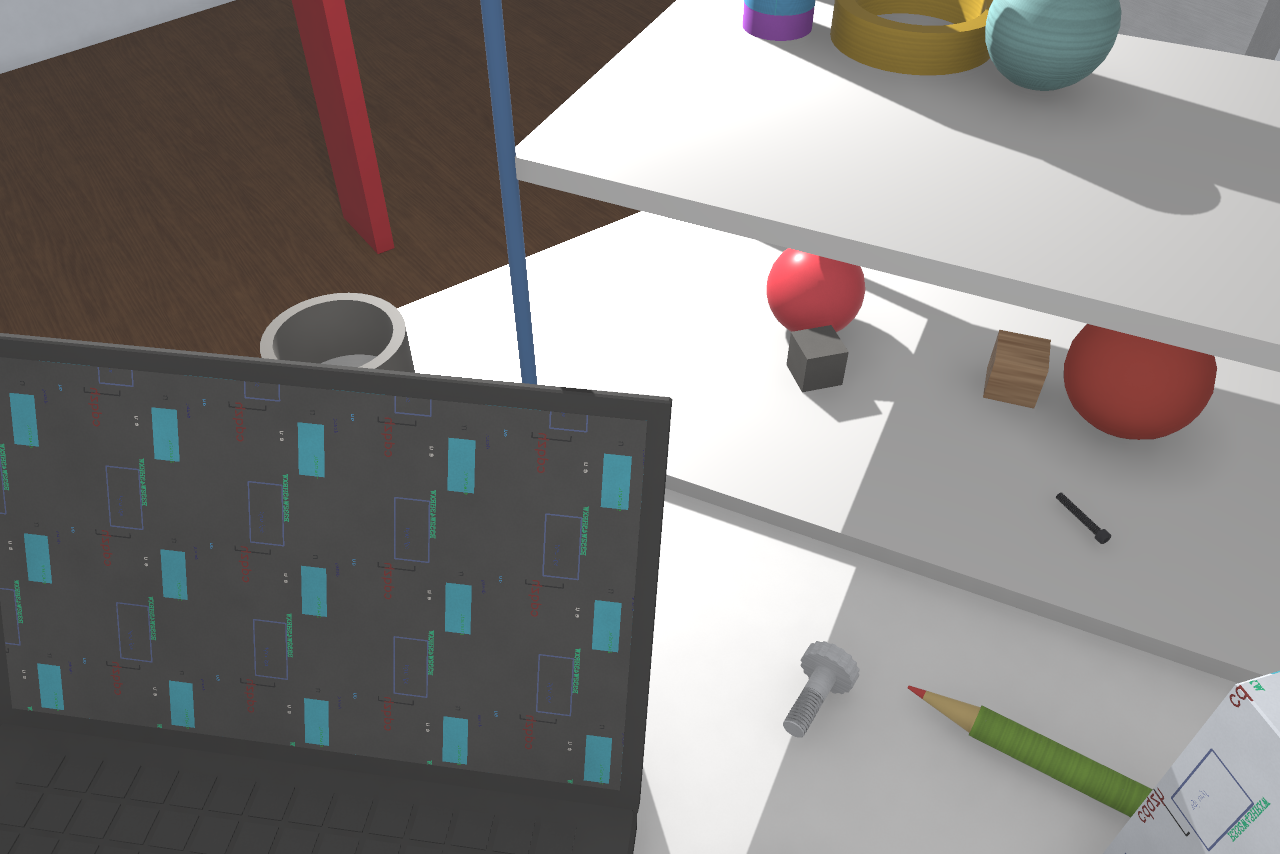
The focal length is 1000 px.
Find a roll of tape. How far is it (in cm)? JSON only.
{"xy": [911, 40], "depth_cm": 55.1}
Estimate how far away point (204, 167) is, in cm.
262.6
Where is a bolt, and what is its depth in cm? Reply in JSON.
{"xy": [1098, 532], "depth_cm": 56.6}
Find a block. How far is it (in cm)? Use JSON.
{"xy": [817, 358], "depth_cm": 64.1}
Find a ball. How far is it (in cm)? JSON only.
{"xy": [814, 291], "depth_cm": 65.3}
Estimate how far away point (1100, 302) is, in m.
0.415
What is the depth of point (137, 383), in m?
0.432
